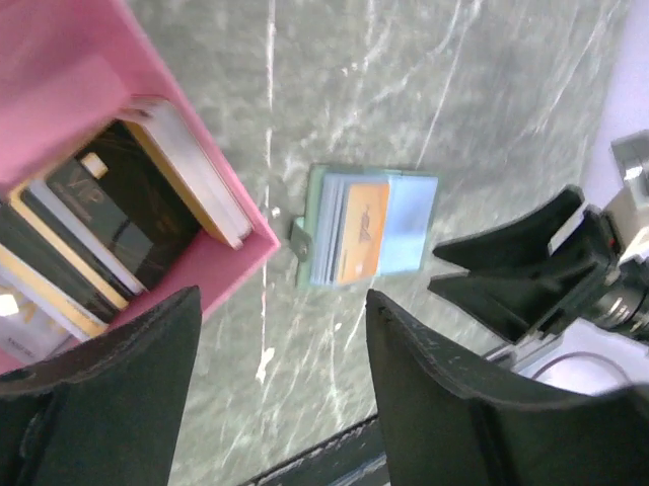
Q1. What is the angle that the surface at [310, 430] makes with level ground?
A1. 0°

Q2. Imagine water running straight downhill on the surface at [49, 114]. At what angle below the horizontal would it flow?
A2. 4°

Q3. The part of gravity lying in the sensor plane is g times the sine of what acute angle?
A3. 44°

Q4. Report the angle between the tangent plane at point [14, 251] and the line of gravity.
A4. 82°

